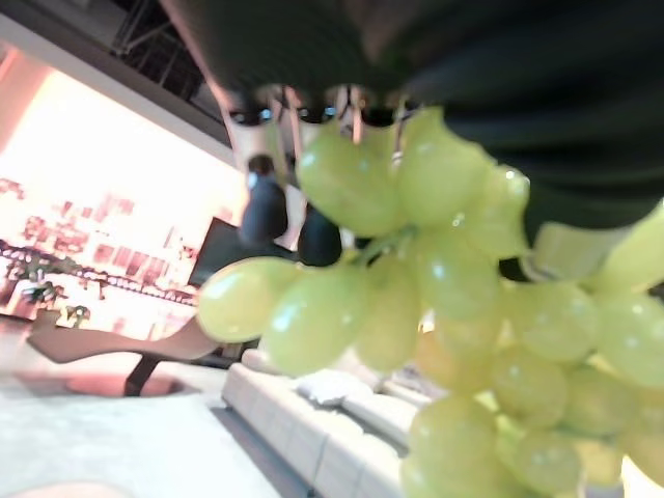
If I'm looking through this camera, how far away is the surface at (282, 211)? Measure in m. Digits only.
0.106
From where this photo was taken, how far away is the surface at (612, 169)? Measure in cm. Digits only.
4.6
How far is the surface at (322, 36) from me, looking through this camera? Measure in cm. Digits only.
5.2
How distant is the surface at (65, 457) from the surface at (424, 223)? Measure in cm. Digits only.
201.8
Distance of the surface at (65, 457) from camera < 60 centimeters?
Nope
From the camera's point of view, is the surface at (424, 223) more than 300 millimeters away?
Nope
